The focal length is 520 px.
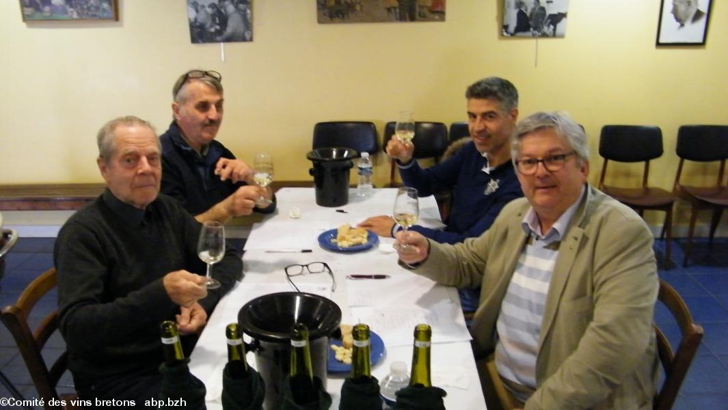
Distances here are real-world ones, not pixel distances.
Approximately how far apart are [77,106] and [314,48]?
2.03 m

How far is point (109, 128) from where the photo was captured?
163 centimetres

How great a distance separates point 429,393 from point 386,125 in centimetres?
345

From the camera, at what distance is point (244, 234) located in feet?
15.0

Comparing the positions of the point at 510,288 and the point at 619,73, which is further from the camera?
the point at 619,73

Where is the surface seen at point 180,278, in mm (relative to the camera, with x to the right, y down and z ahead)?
(-492, 196, 1398)

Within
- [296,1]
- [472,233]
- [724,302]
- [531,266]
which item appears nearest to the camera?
[531,266]

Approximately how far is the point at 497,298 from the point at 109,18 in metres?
3.85

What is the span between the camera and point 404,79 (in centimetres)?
419

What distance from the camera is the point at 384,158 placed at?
4406mm

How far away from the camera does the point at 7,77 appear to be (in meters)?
4.28

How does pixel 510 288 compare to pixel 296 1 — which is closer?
pixel 510 288

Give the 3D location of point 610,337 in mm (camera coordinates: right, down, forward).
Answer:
(609, 326, 1290)

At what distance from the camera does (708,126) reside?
4027mm

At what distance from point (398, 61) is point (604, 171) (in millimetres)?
1881

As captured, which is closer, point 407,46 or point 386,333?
point 386,333

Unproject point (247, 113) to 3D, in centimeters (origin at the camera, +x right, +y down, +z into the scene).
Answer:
(-97, -76, 432)

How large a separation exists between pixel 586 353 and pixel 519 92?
3.16m

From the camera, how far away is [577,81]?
412cm

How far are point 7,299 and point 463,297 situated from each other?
3.04 metres

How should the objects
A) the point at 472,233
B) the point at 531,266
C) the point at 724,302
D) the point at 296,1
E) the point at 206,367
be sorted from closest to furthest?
the point at 206,367
the point at 531,266
the point at 472,233
the point at 724,302
the point at 296,1

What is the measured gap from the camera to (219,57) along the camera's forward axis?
4176 mm

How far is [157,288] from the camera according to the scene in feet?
4.59
